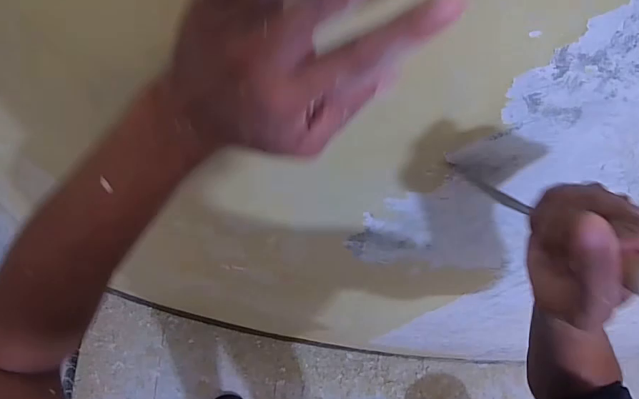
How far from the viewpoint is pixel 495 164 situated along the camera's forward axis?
0.317 meters

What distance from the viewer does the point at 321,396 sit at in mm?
1364

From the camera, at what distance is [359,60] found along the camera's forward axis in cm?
16.7

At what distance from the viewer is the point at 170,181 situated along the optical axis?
241mm

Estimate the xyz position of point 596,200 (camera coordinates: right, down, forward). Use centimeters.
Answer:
(14.0, 0.6, 19.4)

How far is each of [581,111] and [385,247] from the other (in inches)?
11.63

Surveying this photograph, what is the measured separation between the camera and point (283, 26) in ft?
0.543

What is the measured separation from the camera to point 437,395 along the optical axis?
4.614ft

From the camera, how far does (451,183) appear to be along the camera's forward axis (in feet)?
1.145

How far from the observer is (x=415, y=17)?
0.157 meters

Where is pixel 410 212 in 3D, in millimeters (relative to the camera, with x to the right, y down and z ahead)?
(86, 13, 415)

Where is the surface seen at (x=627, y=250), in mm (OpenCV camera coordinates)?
(149, 32, 177)

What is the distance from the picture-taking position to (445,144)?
0.997 feet
